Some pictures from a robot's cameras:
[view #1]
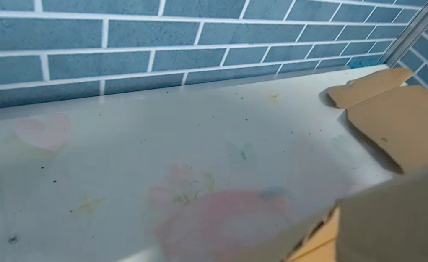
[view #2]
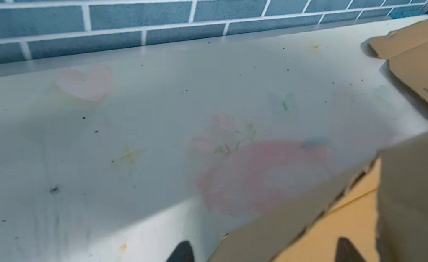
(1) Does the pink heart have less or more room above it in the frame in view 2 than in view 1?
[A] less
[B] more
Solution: A
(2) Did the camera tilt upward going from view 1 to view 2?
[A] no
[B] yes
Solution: A
